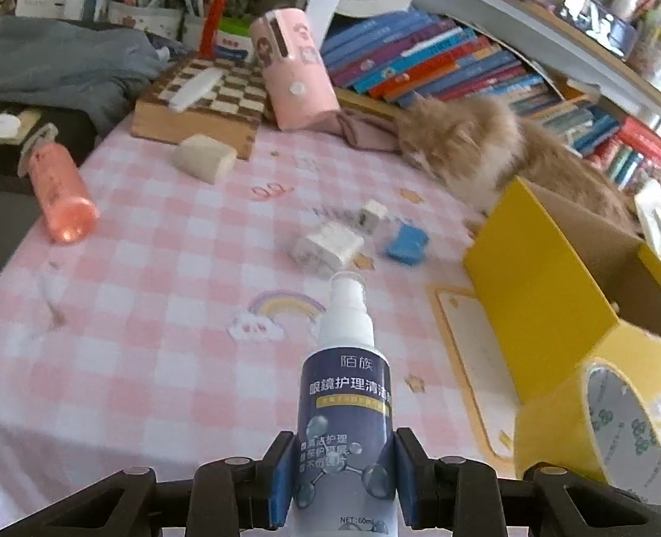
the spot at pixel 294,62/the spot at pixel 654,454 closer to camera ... spot at pixel 654,454
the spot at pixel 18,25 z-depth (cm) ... 49
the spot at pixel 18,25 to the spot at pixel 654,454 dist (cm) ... 83
